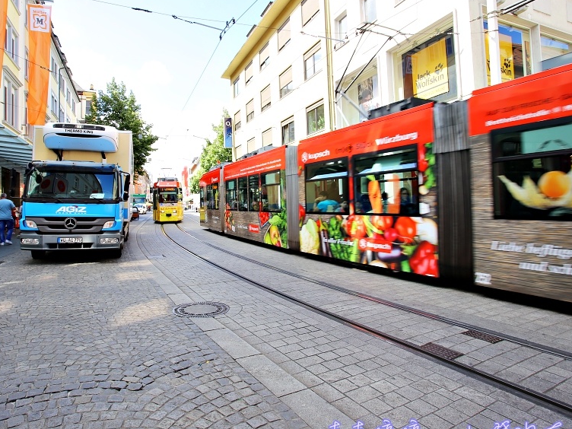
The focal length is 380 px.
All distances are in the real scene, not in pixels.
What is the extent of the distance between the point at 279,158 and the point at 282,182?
0.69 metres

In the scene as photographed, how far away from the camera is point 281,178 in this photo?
10.6 m

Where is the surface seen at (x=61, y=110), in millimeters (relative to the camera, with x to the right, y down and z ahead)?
(-20775, -9632, 32909)

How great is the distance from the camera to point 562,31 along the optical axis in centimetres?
1331

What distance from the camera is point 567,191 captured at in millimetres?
4674

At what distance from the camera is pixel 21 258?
9.65m

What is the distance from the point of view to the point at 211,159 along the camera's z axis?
47.2m

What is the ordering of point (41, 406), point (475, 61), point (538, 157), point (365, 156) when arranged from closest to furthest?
point (41, 406) → point (538, 157) → point (365, 156) → point (475, 61)

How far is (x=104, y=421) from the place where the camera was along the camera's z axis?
2.39 metres

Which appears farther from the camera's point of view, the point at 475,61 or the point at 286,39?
the point at 286,39

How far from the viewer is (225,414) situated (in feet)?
8.33

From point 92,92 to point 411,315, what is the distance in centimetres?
5264

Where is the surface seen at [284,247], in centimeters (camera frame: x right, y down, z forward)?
(-6, 91, 1068)

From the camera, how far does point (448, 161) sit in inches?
234

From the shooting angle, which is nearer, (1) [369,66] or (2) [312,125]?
(1) [369,66]

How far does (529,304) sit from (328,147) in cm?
476

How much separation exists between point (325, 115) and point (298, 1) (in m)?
7.60

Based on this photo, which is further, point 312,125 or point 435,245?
point 312,125

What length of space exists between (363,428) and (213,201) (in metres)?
16.1

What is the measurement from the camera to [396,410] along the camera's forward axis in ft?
8.88

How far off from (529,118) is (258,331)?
13.8 ft

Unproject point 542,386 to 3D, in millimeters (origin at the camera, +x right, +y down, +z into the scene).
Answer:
(1932, 1292, 3137)

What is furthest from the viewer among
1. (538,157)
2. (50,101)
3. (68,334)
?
(50,101)
